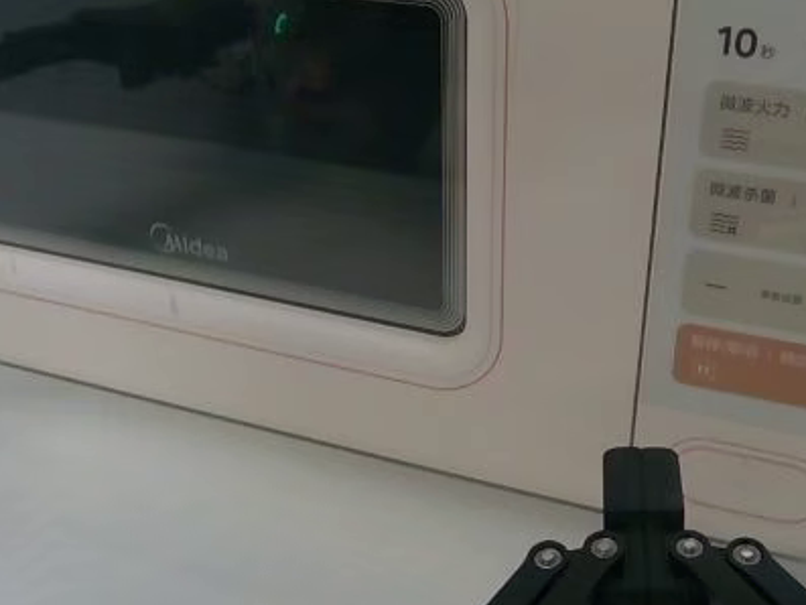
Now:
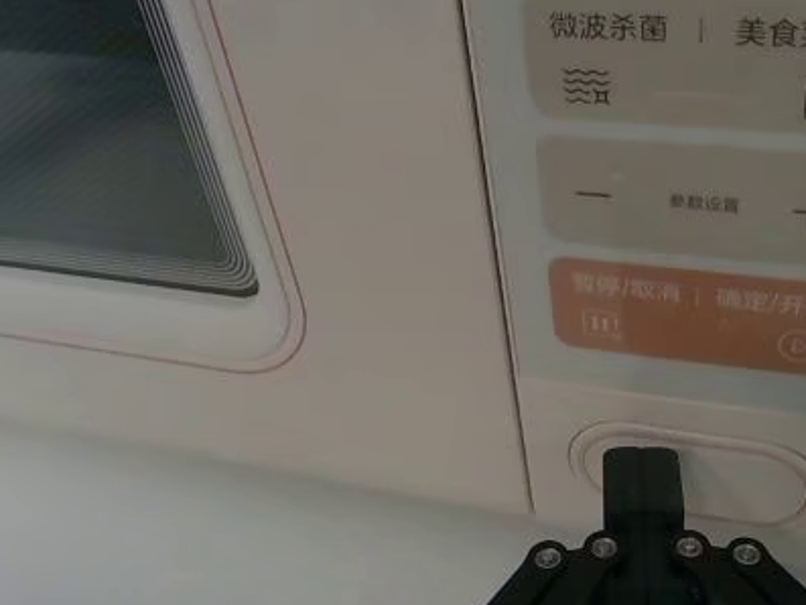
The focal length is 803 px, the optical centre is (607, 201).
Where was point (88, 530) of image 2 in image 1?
[284, 503]
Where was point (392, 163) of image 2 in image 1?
[592, 255]
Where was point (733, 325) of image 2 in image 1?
[787, 376]
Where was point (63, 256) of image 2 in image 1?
[317, 297]
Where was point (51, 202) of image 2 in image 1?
[326, 258]
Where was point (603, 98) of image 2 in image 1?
[732, 231]
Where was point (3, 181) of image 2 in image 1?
[295, 241]
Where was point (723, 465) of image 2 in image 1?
[767, 476]
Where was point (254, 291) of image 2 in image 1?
[457, 332]
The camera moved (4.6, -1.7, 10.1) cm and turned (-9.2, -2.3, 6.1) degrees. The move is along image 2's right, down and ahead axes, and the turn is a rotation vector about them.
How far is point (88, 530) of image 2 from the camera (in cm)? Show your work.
In image 1: (284, 503)
Lens distortion: small
Corrected for the turn = (284, 503) rotated by (9.2, 2.3, -6.1) degrees = (360, 389)
Shift in x = 360 - 88 = 272 px
Pixels from centre = 360 - 607 = -247 px
Depth = (focal length * move right - pixels from centre * move ahead) / shift = (803 * 4.6 - (-247) * 10.1) / 272 = (3693.8 - (-2494.7)) / 272 = 6188.5 / 272 = 22.8 cm
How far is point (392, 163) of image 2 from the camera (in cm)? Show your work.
In image 1: (592, 255)
Lens distortion: small
Corrected for the turn = (592, 255) rotated by (9.2, 2.3, -6.1) degrees = (623, 126)
Shift in x = 623 - 392 = 231 px
Pixels from centre = 623 - 607 = 16 px
Depth = (focal length * move right - pixels from centre * move ahead) / shift = (803 * 4.6 - 16 * 10.1) / 231 = (3693.8 - 161.6) / 231 = 3532.2 / 231 = 15.3 cm
